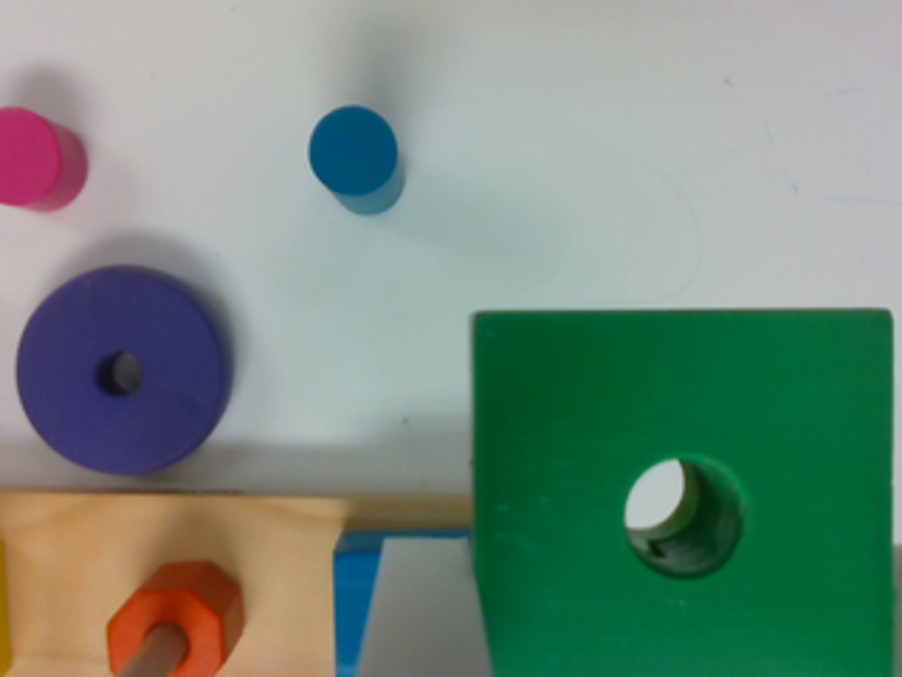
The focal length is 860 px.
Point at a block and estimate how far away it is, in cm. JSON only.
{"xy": [122, 370], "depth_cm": 34.0}
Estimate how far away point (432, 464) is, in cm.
34.5
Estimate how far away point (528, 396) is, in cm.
10.6
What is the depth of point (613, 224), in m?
0.342
